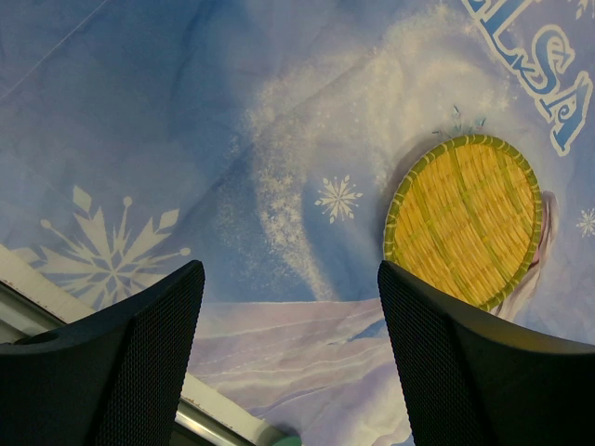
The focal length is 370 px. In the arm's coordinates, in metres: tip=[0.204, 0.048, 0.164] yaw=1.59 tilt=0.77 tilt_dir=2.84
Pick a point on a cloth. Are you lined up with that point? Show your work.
Cloth: at (243, 137)
Going straight down, the gripper lands at: (236, 220)
Gap right in the image ≈ 0.006 m
Gap up in the image ≈ 0.064 m
Image right, in the arm's axes = (cos(yaw), sin(yaw)) = (cos(1.59), sin(1.59)) = (-0.019, 1.000)
Image up, in the arm's axes = (-sin(yaw), cos(yaw)) = (-1.000, -0.019)
Move = gap right · image right + gap up · image up = 0.006 · (-0.019, 1.000) + 0.064 · (-1.000, -0.019) = (-0.064, 0.005) m
Target = tip + move = (0.204, 0.048) + (-0.064, 0.005) = (0.140, 0.053) m
Distance to move = √((-0.064)² + 0.005²) = 0.064 m
Lined up (within 0.02 m)? 0.064 ≥ 0.02, so no
